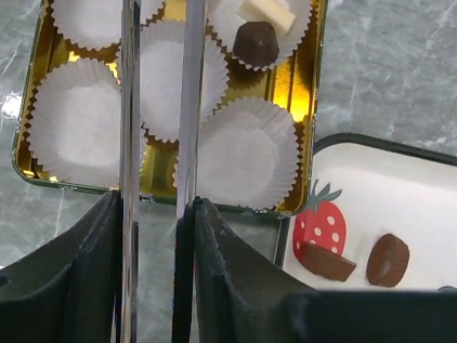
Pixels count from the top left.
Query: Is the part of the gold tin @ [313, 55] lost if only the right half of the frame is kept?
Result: No
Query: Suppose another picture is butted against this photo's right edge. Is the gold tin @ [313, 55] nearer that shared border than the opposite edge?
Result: Yes
